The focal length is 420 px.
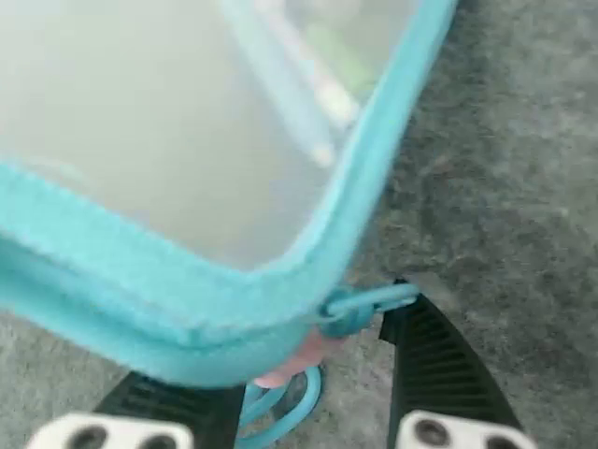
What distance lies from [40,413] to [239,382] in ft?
0.526

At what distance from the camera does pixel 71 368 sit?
0.668 ft

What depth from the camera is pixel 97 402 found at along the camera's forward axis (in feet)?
0.650

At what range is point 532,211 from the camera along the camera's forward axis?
169 mm

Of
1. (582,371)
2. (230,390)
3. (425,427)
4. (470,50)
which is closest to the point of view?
(425,427)

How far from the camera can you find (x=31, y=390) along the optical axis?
0.677 feet

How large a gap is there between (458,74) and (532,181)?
5.7 centimetres

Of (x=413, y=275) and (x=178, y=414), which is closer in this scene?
(x=178, y=414)

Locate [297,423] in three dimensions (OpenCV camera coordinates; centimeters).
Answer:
(-0.4, 8.2, 17.5)

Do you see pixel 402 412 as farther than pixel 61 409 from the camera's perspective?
No

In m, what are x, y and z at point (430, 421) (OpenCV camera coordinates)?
(0.022, 0.035, 0.076)

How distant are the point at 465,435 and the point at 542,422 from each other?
106 mm

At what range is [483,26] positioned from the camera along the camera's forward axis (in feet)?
0.617

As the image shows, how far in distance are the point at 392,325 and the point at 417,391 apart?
3.0 cm

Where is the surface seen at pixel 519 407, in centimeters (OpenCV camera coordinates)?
(7.9, 6.8, 15.8)

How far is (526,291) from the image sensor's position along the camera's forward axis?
6.47 inches

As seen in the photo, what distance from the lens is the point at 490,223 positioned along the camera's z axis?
0.563 feet

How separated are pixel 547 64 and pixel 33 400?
282 mm

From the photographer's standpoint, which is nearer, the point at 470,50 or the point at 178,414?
the point at 178,414

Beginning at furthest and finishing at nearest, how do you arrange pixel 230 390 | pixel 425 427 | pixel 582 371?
pixel 582 371
pixel 230 390
pixel 425 427

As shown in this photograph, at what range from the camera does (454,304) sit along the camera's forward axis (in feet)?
0.556

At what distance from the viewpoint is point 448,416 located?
7.9 cm

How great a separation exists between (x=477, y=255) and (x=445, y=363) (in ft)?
0.282
